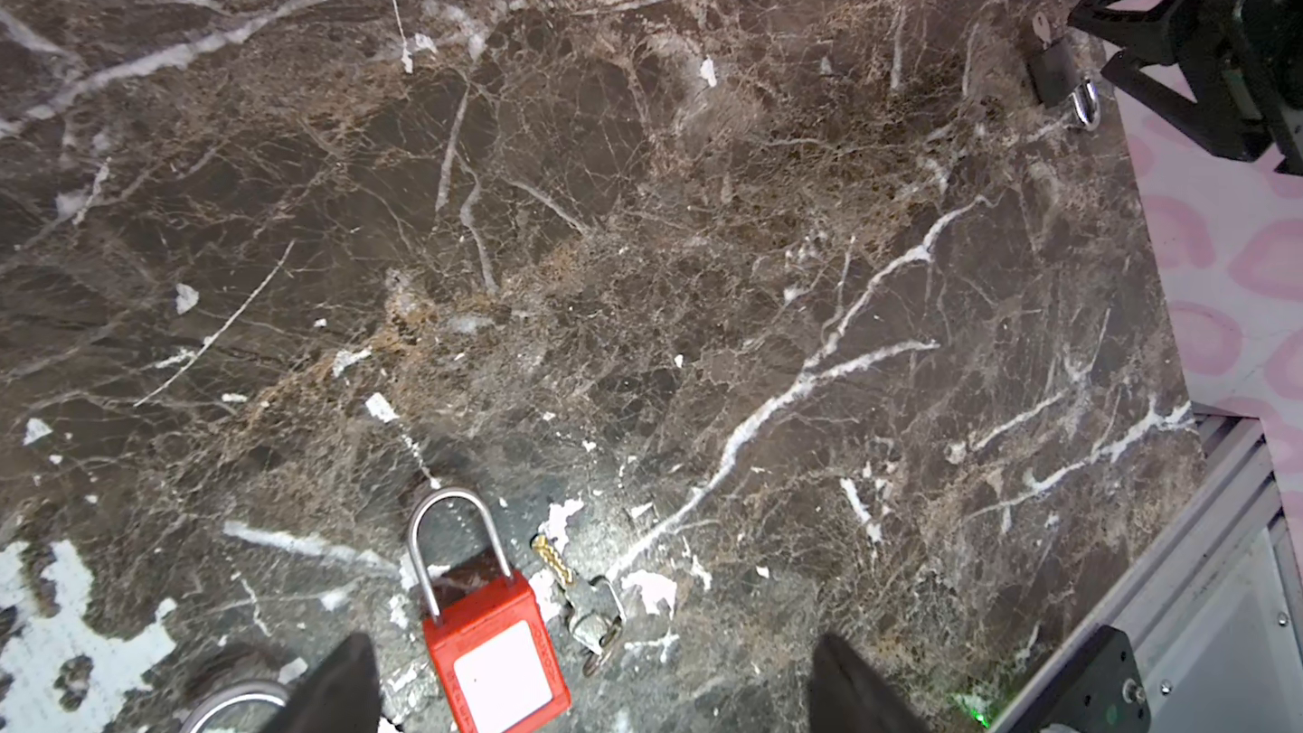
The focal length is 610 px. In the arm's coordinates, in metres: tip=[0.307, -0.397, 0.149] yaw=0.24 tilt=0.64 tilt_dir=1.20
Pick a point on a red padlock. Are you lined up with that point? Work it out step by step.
Red padlock: at (487, 636)
Where the gripper would land if lowered straight down: (436, 495)
Gap right in the picture ≈ 0.016 m
Gap up in the picture ≈ -0.045 m
Picture right, in the arm's axes = (cos(yaw), sin(yaw)) = (cos(0.24), sin(0.24)) = (0.971, 0.238)
Picture up, in the arm's axes = (-sin(yaw), cos(yaw)) = (-0.238, 0.971)
Move = gap right * picture right + gap up * picture up = 0.016 * (0.971, 0.238) + (-0.045) * (-0.238, 0.971) = (0.026, -0.040) m
Goal = tip + move = (0.307, -0.397) + (0.026, -0.040) = (0.333, -0.437) m
Distance to move = sqrt(0.026^2 + (-0.040)^2) = 0.048 m
Lined up (within 0.02 m)? 0.048 >= 0.02, so no
